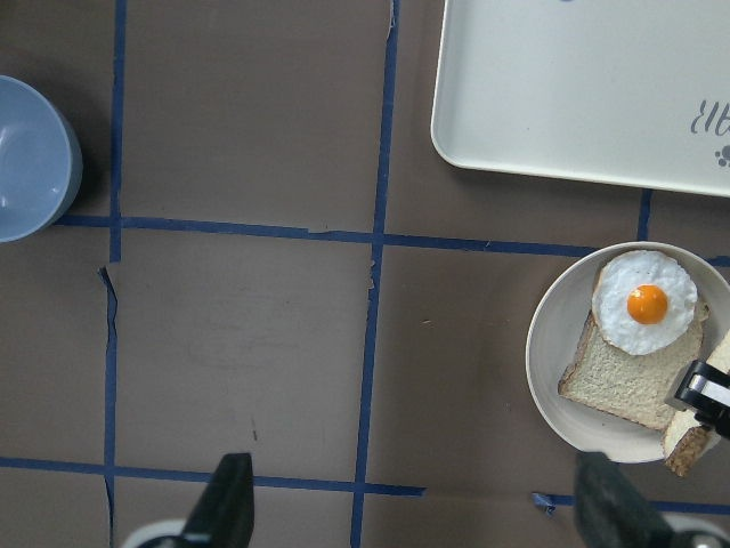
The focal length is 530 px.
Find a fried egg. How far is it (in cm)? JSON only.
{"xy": [645, 296], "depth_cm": 45.0}
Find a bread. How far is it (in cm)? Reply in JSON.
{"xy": [624, 385], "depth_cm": 47.2}
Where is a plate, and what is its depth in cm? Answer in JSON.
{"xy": [589, 428], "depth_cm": 48.6}
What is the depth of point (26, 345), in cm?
49.3
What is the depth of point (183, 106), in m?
0.472
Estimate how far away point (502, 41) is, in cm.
46.3
